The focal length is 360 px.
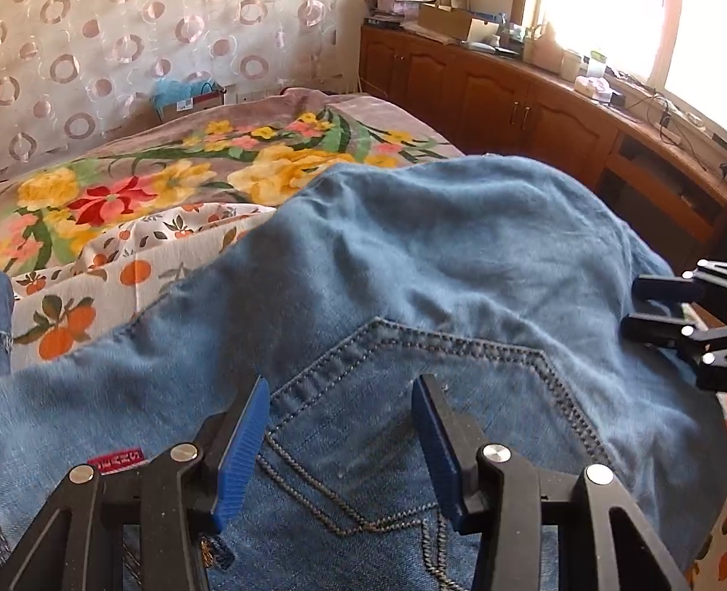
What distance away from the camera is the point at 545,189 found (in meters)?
0.231

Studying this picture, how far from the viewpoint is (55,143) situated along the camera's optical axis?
112.2cm

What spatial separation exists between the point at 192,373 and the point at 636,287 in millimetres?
267

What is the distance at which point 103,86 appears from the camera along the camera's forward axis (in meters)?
1.123

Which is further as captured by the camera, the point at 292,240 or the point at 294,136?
the point at 294,136

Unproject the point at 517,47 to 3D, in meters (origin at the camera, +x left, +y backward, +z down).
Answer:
(-0.716, -1.242, -1.112)

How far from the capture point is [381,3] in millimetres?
1433

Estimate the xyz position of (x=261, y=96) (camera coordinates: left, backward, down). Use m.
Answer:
(0.505, -1.589, -1.018)

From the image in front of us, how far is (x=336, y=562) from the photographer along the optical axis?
88 millimetres

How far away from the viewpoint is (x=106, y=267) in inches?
7.29

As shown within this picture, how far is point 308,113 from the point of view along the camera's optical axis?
3.422ft

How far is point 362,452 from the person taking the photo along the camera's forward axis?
111 mm

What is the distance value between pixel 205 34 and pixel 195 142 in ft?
3.091

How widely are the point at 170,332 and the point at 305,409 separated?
0.065 m

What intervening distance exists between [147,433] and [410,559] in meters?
0.096

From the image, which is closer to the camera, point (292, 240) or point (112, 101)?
point (292, 240)

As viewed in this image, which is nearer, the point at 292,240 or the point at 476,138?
the point at 292,240

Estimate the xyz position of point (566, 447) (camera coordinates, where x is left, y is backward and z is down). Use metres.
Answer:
(-0.078, -0.113, 0.057)

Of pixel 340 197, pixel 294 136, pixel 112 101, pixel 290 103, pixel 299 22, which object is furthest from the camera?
pixel 299 22

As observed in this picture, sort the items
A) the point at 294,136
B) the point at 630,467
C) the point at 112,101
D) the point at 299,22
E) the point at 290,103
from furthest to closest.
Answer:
the point at 299,22
the point at 112,101
the point at 290,103
the point at 294,136
the point at 630,467

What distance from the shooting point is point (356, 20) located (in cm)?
153.5

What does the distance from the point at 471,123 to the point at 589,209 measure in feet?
4.444

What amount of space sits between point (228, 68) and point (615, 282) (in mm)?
1840
